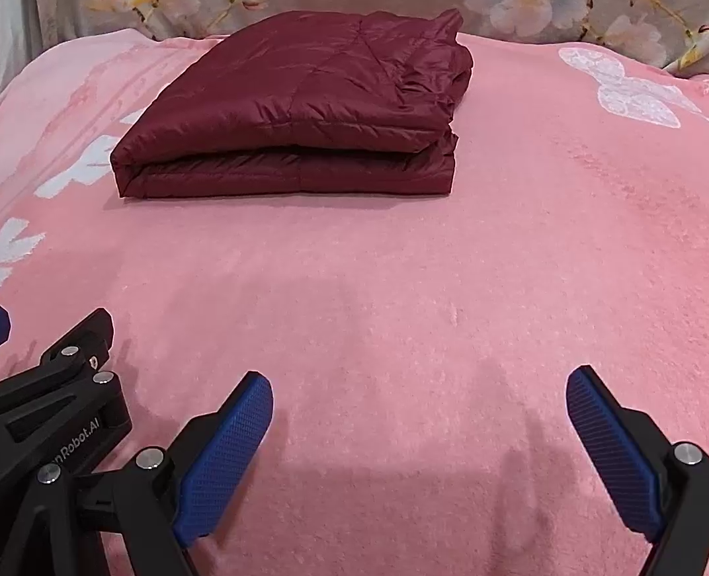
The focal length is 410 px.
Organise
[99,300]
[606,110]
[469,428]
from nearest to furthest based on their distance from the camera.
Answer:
[469,428], [99,300], [606,110]

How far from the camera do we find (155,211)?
0.864ft

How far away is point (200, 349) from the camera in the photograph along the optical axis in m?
0.174

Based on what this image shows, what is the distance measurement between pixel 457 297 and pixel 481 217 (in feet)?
0.221

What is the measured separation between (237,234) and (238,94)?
0.092 m

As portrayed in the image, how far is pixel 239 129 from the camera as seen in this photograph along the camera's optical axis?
0.746 feet

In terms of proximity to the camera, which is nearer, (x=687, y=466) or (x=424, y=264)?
(x=687, y=466)

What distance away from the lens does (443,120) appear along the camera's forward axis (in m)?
0.212

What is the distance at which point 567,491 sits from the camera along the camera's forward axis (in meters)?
0.112

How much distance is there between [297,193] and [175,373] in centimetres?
14.3

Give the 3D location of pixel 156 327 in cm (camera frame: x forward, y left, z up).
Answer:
(18.5, 9.9, -2.1)

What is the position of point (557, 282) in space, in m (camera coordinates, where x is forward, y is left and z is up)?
(0.180, -0.098, 0.002)

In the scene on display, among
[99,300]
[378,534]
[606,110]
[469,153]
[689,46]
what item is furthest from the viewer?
[689,46]

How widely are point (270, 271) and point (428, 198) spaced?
10.7 centimetres

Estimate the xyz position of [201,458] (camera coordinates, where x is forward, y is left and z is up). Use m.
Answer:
(0.079, 0.034, -0.037)

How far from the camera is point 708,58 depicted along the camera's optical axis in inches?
16.35

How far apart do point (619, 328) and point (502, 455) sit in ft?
0.276

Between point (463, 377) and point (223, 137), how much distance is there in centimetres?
19.6

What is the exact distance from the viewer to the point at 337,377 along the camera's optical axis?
0.518 feet

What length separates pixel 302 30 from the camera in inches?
12.29

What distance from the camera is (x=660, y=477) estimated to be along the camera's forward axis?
0.057 m

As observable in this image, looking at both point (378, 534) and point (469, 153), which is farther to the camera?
point (469, 153)

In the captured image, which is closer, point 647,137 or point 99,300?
point 99,300
